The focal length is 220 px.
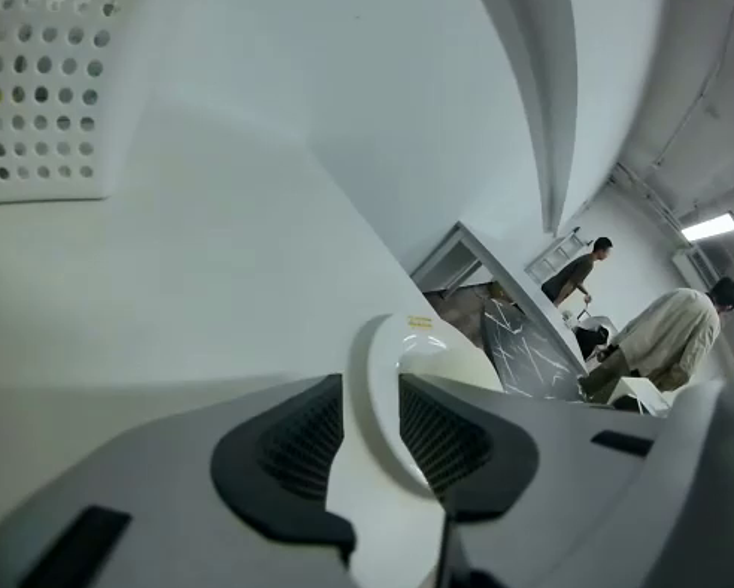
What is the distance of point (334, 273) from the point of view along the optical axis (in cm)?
22.6

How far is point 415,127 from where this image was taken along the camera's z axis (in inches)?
20.93

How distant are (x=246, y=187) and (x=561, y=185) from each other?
2.107 m

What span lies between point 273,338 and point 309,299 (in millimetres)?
49

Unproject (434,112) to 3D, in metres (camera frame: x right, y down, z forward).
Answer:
(0.193, -0.514, 0.511)

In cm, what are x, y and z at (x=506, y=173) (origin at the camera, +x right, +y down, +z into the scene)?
(73.9, -62.5, 97.7)

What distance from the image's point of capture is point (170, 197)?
0.159 m

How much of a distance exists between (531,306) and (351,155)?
100.5 centimetres

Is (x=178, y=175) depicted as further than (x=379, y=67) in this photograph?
No

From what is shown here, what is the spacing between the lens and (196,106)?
0.851 feet

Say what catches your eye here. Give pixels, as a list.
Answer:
- plate (378,405)

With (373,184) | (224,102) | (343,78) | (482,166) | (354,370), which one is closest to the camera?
(354,370)

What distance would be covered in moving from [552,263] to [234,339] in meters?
4.939

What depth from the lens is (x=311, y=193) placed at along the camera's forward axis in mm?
304

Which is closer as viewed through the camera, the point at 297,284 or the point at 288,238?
the point at 297,284

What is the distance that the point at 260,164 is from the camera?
0.274 metres

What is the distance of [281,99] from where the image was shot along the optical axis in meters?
0.334

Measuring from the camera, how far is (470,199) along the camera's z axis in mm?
1014
